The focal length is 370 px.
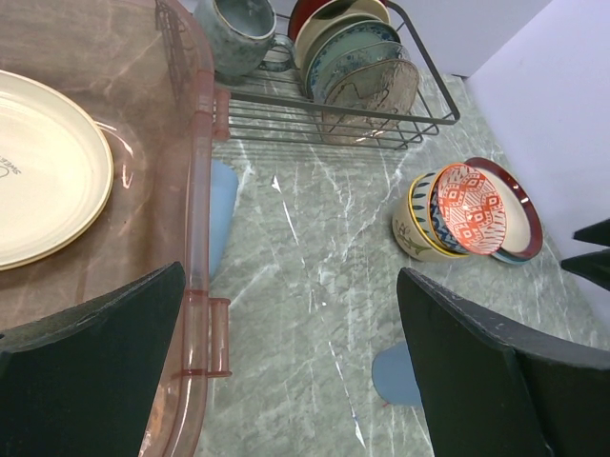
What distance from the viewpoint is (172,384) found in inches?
7.74

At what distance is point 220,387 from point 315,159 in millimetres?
325

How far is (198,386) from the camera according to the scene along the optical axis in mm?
187

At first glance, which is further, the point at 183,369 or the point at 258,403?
the point at 258,403

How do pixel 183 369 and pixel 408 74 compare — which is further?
pixel 408 74

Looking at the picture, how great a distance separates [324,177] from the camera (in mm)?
525

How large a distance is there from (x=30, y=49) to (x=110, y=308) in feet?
1.47

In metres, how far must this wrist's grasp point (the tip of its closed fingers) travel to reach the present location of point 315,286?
0.30

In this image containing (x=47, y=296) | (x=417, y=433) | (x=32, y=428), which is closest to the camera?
(x=32, y=428)

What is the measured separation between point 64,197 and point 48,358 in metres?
0.31

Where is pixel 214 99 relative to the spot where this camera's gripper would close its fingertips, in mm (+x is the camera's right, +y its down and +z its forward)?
(-62, -118, 135)

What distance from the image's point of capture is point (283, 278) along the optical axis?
424mm

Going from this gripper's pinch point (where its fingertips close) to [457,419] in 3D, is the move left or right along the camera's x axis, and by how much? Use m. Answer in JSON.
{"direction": "right", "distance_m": 0.043}

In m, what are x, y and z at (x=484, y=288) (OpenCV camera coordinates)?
(0.286, 0.090, 0.586)

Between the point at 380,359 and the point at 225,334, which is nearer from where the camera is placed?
the point at 225,334

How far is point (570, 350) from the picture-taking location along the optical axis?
0.07 metres

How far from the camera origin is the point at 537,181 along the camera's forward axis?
0.81m

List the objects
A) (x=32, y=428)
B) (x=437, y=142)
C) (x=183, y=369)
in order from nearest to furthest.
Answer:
(x=32, y=428) < (x=183, y=369) < (x=437, y=142)

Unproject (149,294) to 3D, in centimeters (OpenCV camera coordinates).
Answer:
(-4.9, 2.0, 11.9)

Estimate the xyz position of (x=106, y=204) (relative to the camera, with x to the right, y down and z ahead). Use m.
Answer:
(-0.195, -0.026, 0.366)

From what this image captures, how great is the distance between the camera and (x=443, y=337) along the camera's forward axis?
9.9 cm

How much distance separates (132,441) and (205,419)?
244 millimetres

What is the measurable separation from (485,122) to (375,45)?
19.06 inches

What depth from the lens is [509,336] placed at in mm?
79

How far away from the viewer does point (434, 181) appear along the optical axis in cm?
45.0

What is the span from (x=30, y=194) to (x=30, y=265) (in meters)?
0.06

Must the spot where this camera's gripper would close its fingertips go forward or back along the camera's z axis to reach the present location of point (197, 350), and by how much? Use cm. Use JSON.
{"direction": "forward", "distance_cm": 4.8}
